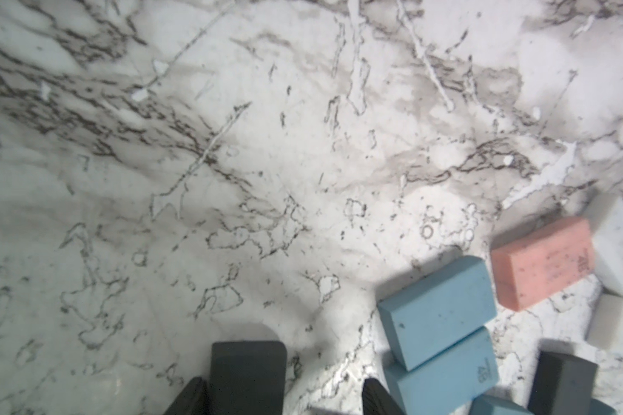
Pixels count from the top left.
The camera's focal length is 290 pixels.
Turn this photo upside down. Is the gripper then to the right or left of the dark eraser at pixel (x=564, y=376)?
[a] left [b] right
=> [b]
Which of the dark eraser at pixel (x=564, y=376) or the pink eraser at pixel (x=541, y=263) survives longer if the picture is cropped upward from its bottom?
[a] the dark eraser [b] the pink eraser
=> [b]
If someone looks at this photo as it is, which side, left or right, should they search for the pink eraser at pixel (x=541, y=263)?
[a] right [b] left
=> [a]
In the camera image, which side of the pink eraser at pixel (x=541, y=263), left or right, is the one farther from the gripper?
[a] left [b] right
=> [b]
